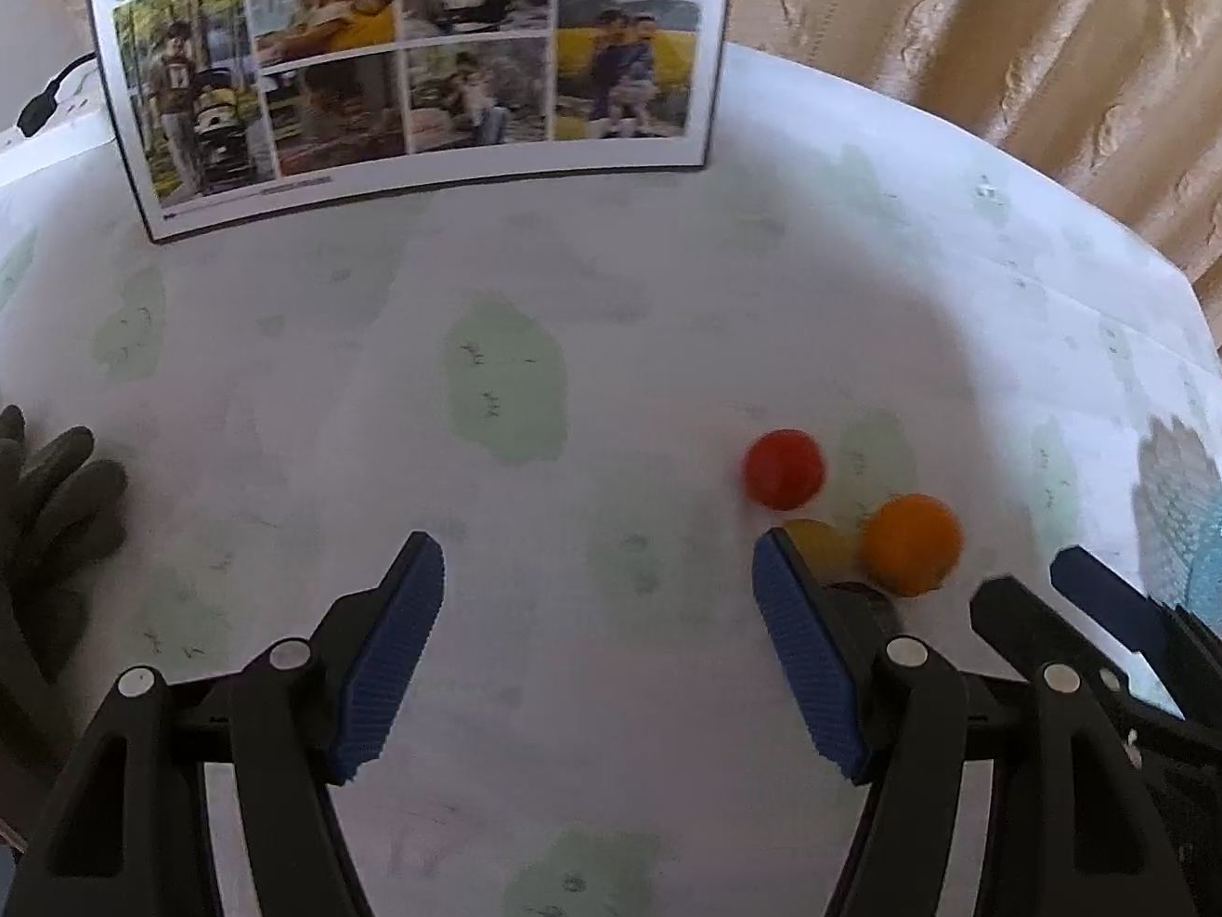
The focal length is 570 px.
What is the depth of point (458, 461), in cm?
19.6
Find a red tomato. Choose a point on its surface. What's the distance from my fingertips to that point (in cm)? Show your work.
Where the fingertips would meet: pixel (597, 540), depth ≈ 13.1 cm
Red tomato: pixel (781, 464), depth ≈ 18.9 cm
Ahead = object depth - fingertip depth = 18.9 - 13.1 = 5.8 cm
Right of the fingertips ≈ 6.3 cm
Down from the fingertips ≈ -1.0 cm
Total distance = sqrt(ahead^2 + right^2 + down^2) = sqrt(5.8^2 + 6.3^2 + (-1.0)^2) = 8.6 cm
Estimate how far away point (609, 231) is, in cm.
25.3
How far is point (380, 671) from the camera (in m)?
0.079
